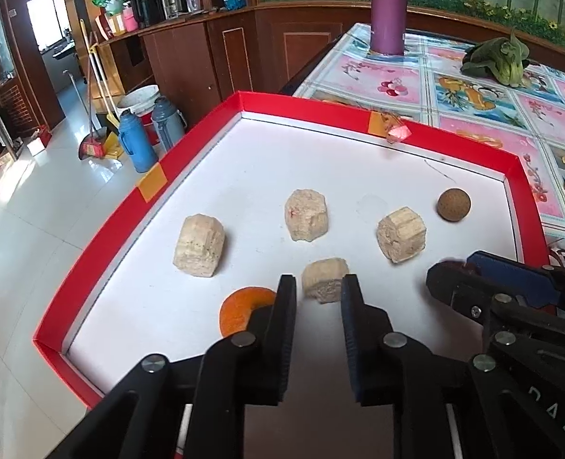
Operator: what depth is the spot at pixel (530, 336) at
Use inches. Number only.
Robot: 2.6
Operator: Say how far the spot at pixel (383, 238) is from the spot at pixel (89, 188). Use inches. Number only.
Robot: 74.1
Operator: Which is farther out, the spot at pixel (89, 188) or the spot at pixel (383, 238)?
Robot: spot at pixel (89, 188)
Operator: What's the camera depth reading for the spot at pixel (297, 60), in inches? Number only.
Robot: 48.5
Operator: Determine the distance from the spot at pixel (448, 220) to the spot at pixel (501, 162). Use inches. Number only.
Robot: 3.3
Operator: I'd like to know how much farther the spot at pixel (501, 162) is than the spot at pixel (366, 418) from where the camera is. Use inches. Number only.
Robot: 3.1
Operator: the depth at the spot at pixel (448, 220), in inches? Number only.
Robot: 6.9
